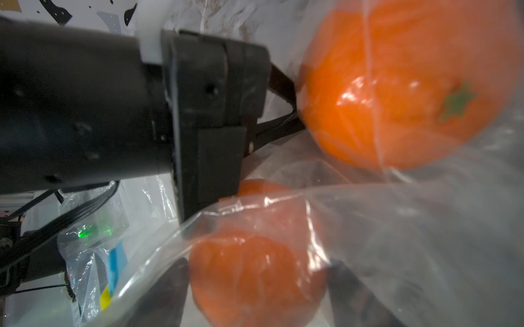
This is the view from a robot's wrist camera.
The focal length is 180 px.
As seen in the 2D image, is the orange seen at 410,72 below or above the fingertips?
above

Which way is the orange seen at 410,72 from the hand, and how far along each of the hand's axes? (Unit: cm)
right: 4.6cm; up: 8.6cm; back: 0.1cm

